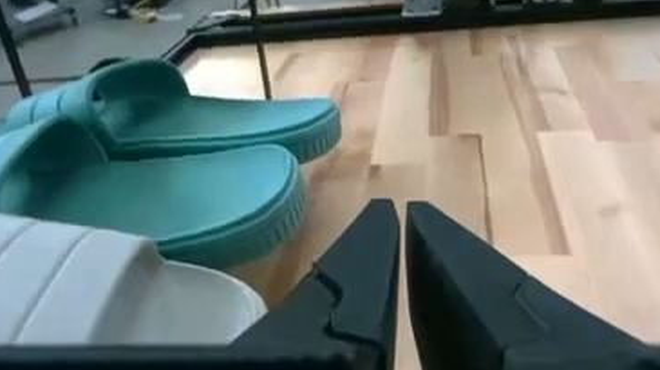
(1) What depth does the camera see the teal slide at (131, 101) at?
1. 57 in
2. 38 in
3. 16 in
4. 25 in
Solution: 3
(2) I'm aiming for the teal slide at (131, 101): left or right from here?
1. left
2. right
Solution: 1
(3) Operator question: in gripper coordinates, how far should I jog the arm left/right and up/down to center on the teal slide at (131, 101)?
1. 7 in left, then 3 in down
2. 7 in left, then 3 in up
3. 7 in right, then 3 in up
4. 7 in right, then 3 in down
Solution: 1
